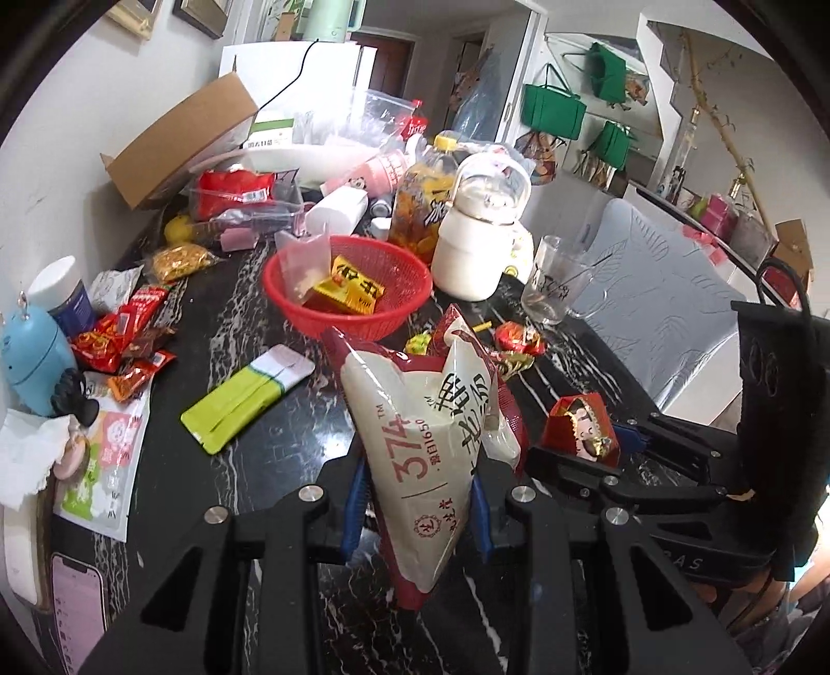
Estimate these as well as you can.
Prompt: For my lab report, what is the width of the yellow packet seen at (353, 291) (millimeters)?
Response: 61 millimeters

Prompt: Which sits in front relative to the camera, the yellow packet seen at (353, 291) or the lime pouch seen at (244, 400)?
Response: the lime pouch

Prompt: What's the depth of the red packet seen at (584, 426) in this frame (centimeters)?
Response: 14.0 centimeters

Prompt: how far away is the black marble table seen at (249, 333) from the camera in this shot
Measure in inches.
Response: 12.1 inches

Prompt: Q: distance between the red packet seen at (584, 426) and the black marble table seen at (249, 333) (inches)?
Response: 12.3 inches

